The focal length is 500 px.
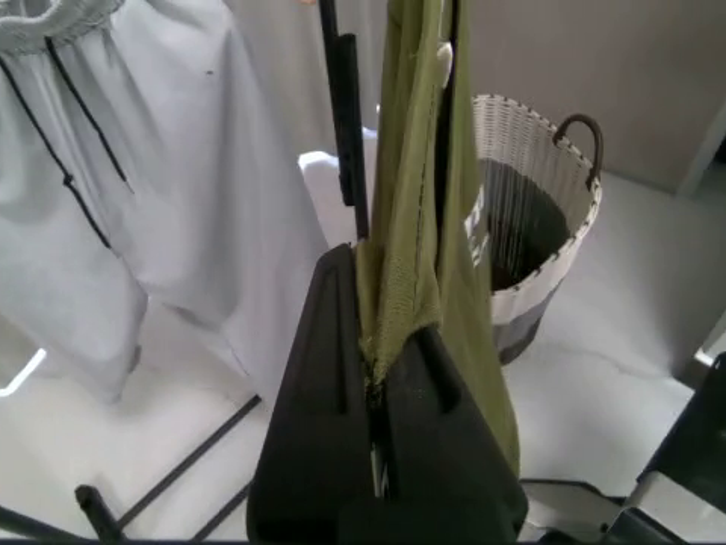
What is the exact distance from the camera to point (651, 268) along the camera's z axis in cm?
125.4

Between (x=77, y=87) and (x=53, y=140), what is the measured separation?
62 mm

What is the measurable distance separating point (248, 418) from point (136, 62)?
0.88m

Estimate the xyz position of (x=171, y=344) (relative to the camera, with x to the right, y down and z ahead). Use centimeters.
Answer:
(-50.1, 18.9, 123.3)

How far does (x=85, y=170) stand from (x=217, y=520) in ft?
2.59

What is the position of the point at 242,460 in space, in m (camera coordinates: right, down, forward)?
(-0.260, 0.406, 1.027)

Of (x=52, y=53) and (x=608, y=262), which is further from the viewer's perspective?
(x=608, y=262)

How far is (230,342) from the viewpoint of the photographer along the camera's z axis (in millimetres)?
753

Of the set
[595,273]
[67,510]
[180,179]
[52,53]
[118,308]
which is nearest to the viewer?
[52,53]

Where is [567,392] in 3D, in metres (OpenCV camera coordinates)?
(0.424, 0.252, 1.066)

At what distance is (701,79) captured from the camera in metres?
1.28

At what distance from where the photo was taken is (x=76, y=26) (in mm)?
349

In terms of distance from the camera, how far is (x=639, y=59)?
4.370ft

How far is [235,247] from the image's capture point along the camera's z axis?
535mm

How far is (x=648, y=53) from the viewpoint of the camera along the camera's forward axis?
4.301 feet

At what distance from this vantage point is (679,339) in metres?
1.12

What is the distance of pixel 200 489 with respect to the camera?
99.6 cm

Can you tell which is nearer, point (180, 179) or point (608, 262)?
point (180, 179)

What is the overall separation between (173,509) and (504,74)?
4.993ft

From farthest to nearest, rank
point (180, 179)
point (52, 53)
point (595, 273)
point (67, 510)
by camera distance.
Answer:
point (595, 273), point (67, 510), point (180, 179), point (52, 53)

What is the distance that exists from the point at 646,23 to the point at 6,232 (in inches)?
57.15

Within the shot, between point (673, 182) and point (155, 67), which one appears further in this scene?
point (673, 182)

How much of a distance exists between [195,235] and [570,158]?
731 millimetres
